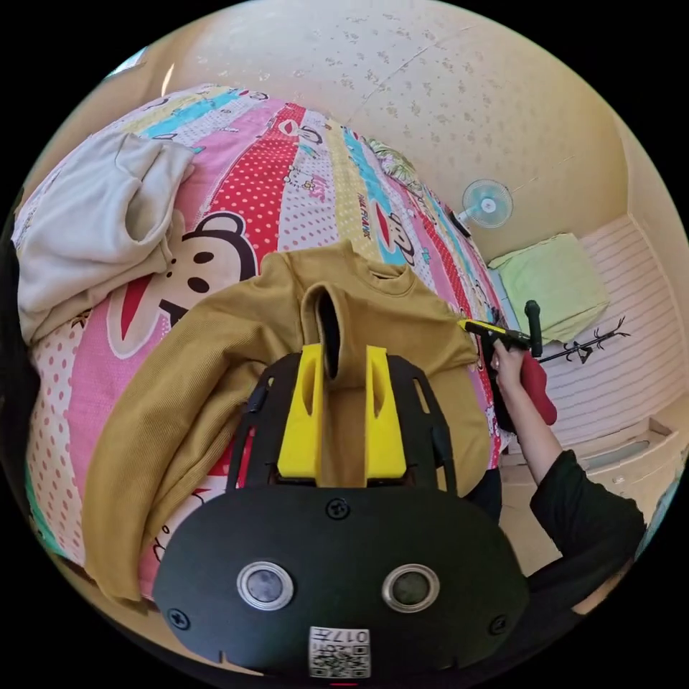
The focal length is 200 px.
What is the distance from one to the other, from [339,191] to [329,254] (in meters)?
0.272

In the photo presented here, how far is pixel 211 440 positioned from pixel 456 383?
42.7cm

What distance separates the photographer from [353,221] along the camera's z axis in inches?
15.01

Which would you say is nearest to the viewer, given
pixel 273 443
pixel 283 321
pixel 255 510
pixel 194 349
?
pixel 255 510

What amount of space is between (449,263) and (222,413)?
0.828m

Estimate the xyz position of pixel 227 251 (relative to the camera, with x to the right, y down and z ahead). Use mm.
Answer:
(-148, -125, 207)

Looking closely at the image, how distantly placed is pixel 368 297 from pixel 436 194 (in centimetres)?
159.2

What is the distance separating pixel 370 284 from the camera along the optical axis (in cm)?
30.9

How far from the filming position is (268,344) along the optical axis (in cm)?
17.3

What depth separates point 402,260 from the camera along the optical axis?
18.38 inches

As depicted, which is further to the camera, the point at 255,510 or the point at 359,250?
the point at 359,250

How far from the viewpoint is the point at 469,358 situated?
428 mm

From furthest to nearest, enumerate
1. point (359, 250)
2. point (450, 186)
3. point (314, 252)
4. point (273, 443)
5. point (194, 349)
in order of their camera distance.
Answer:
1. point (450, 186)
2. point (359, 250)
3. point (314, 252)
4. point (194, 349)
5. point (273, 443)

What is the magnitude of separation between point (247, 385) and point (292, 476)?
11.6 centimetres

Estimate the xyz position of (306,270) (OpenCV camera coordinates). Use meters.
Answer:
(-0.052, -0.103, 0.241)

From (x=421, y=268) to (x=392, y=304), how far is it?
30.1cm

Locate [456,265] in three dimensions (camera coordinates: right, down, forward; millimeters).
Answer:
(455, -362, 728)

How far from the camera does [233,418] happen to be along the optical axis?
0.476 feet

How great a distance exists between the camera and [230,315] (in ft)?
0.555

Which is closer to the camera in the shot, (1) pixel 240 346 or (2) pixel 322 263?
(1) pixel 240 346

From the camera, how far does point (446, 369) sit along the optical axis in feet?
1.250

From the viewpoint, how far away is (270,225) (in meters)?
0.253

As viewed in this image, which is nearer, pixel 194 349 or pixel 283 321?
pixel 194 349
